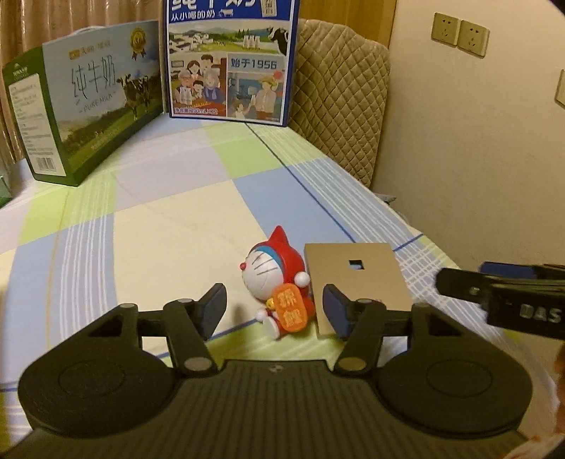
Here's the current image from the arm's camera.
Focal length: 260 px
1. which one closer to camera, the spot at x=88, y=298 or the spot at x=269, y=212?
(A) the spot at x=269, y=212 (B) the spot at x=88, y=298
(B)
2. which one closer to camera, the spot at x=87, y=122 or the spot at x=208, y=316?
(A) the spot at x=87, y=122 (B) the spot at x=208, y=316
(B)
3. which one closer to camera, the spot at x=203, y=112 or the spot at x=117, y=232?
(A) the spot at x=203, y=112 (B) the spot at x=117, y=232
(B)
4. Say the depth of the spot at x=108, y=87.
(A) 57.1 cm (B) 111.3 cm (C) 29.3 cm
(C)
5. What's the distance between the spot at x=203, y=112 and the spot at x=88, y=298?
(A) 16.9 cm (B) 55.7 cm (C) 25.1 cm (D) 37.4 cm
(D)
